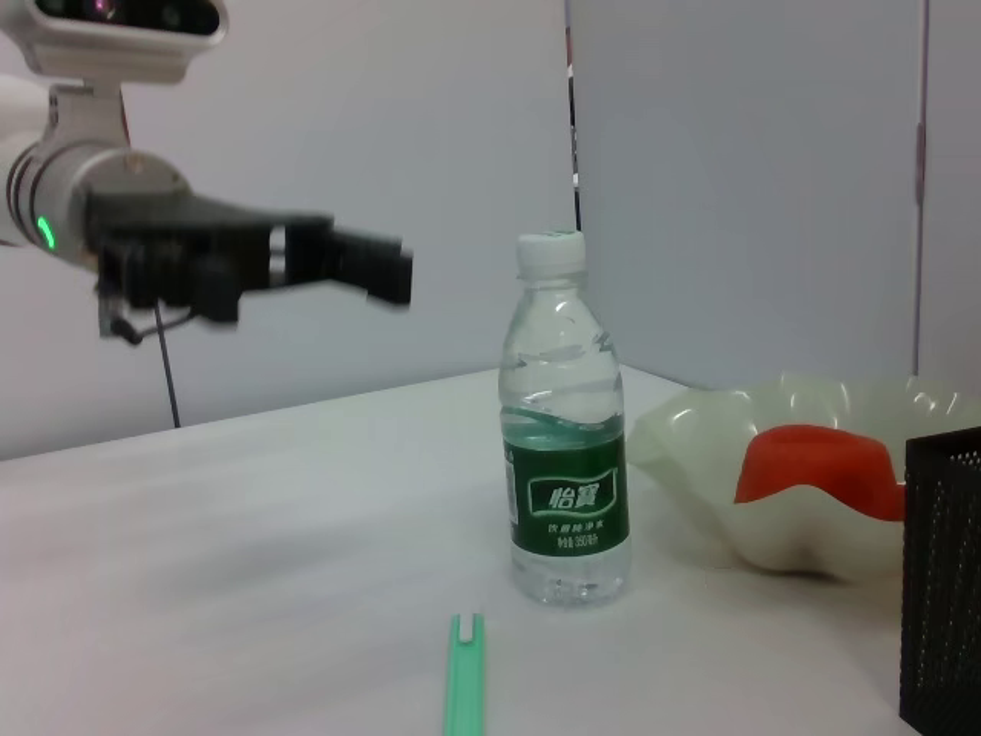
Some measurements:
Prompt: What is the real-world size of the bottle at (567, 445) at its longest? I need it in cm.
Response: About 17.7 centimeters.

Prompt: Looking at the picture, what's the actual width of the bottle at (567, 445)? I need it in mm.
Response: Just about 58 millimeters.

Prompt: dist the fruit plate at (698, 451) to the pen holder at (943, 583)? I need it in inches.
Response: Straight line: 10.2 inches.

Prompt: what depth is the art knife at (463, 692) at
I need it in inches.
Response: That's 14.7 inches.

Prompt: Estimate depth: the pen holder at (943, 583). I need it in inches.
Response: It's roughly 12.5 inches from the lens.

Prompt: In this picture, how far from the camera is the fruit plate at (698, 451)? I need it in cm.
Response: Roughly 57.3 centimeters.

